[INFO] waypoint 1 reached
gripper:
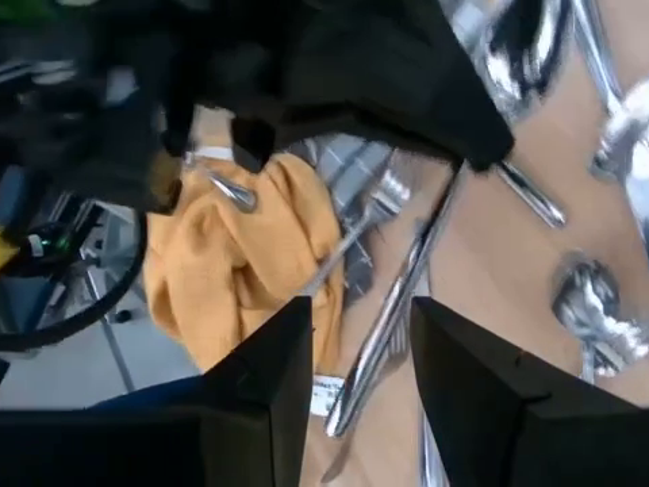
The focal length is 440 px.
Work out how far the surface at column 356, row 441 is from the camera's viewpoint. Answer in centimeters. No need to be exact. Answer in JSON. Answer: {"result_cm": 39}
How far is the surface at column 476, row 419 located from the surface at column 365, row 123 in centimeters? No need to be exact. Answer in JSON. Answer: {"result_cm": 11}
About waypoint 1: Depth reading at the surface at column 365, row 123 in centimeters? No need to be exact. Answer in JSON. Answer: {"result_cm": 15}
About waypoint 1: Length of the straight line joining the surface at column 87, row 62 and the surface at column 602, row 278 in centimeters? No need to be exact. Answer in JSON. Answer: {"result_cm": 27}
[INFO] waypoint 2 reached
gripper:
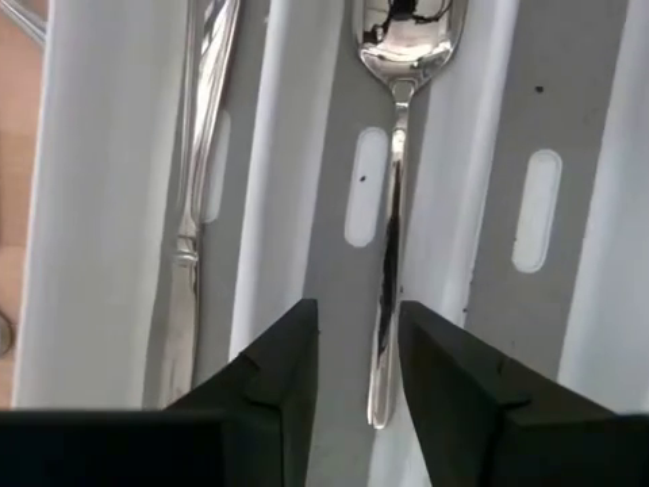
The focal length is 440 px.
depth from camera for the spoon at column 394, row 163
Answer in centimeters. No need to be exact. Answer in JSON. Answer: {"result_cm": 16}
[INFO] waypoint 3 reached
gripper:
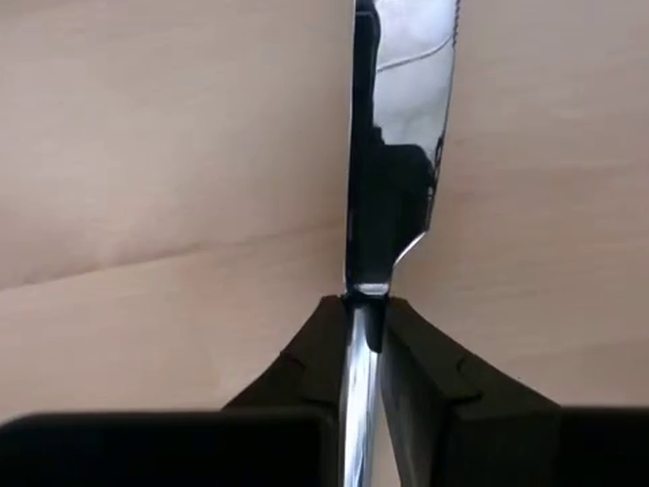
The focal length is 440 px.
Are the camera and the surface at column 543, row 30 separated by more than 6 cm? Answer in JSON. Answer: {"result": true}
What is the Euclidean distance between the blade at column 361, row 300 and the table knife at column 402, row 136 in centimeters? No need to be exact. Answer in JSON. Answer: {"result_cm": 4}
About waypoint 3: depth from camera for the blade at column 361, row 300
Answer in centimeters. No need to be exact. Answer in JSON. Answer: {"result_cm": 10}
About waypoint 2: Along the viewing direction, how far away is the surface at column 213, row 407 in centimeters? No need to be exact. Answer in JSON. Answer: {"result_cm": 6}
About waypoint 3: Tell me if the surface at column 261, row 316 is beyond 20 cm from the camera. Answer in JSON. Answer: {"result": false}
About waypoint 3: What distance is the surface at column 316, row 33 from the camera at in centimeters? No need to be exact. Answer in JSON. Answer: {"result_cm": 10}
